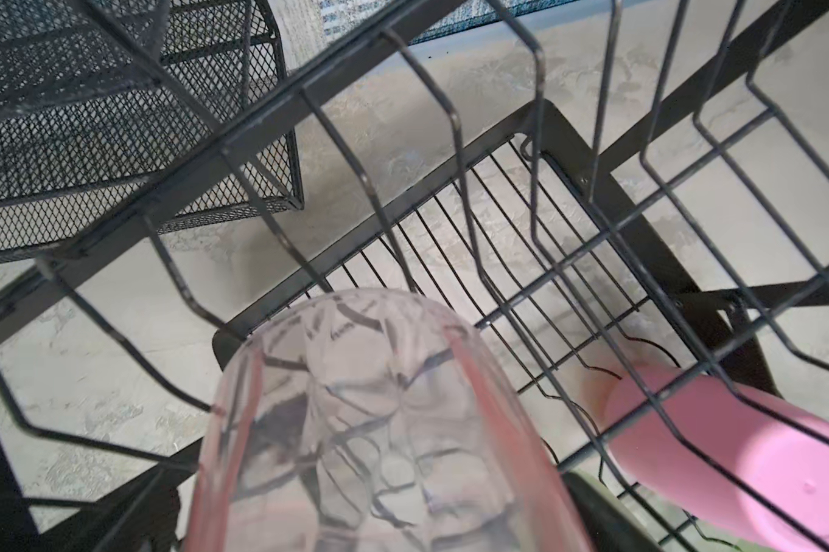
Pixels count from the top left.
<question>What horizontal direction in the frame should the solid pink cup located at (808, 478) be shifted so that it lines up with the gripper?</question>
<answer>left</answer>
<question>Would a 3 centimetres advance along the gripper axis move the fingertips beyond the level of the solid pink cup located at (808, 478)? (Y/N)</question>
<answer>N</answer>
